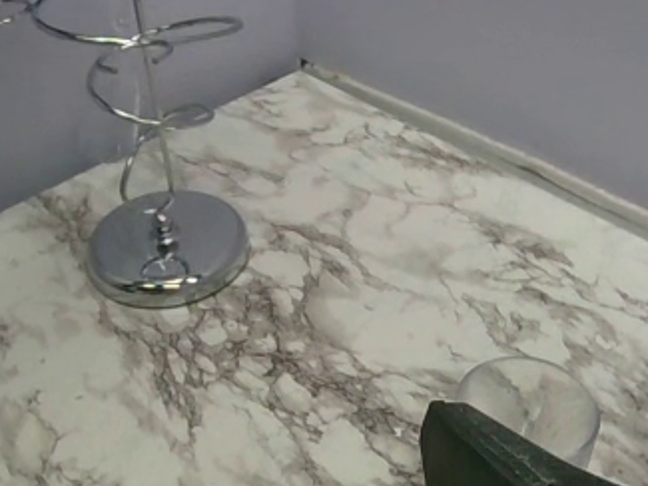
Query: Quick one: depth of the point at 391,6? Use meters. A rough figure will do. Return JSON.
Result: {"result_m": 0.87}
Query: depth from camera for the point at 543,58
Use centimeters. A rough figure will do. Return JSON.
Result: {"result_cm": 76}
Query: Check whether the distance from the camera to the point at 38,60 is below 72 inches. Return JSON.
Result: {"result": true}
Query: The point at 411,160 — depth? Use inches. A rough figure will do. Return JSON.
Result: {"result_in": 32}
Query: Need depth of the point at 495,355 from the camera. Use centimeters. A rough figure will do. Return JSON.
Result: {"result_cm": 60}
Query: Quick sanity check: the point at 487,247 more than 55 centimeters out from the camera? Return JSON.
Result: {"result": true}
